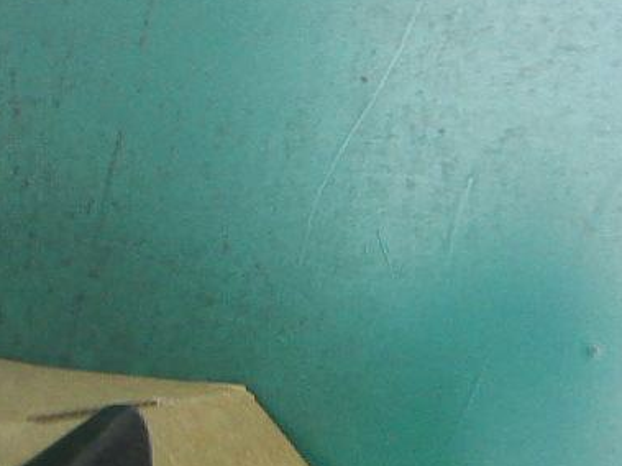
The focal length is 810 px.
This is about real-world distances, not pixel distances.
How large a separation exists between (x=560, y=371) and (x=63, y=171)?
184mm

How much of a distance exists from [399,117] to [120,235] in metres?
0.106

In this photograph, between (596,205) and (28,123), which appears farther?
(28,123)

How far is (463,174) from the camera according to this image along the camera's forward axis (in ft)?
0.857

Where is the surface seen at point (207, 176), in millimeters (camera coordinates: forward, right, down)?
(283, -35, -19)

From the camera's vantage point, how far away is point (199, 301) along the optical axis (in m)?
0.285

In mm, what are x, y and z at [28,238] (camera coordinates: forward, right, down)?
(300, -99, 2)

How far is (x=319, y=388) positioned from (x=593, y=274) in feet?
0.323

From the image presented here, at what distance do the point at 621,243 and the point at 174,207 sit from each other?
0.491ft

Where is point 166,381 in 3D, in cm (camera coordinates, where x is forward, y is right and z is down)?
(28.4, -4.9, 5.1)

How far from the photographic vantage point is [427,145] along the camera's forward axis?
264 mm

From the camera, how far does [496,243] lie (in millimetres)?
259

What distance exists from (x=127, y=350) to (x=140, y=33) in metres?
0.110

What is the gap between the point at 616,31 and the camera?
0.248 m

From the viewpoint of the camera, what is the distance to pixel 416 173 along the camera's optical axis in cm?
26.5

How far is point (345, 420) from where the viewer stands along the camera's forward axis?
0.895 feet

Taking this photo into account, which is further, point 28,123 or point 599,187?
point 28,123

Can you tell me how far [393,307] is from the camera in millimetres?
268

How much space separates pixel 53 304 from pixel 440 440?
14.4 cm

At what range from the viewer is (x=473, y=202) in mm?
261
